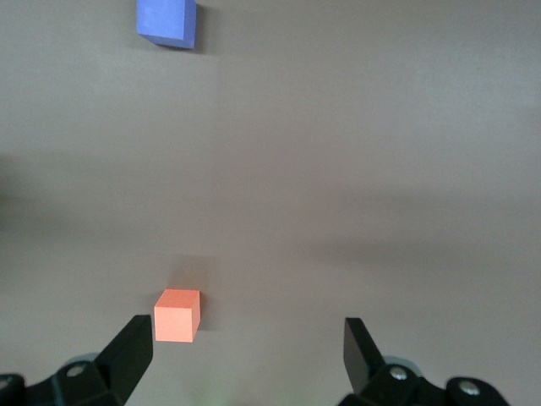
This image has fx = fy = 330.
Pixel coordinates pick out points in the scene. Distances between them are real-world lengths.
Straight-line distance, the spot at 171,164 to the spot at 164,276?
around 0.197 m
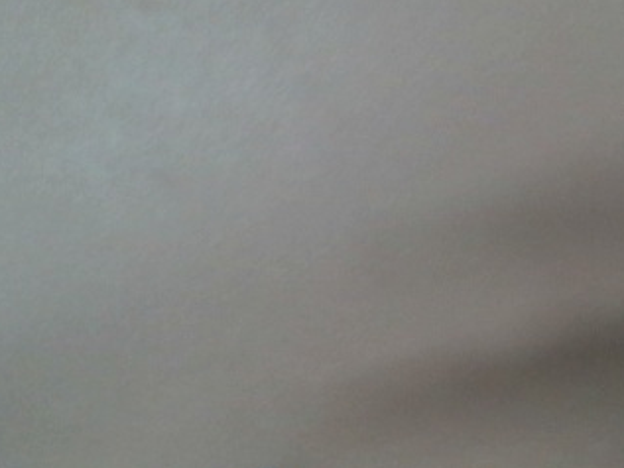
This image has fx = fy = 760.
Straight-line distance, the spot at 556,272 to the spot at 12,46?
around 0.234 m
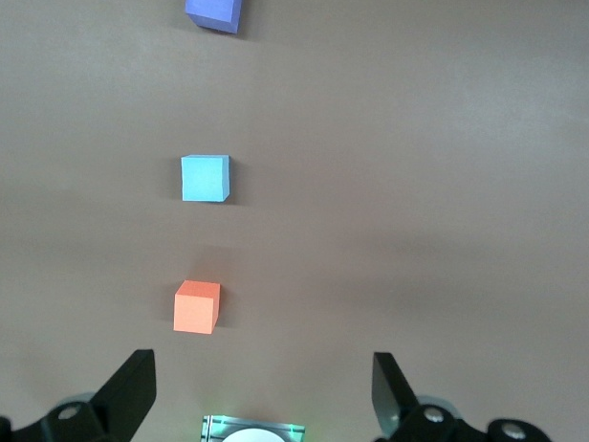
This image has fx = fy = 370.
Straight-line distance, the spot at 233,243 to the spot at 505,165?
around 0.457 m
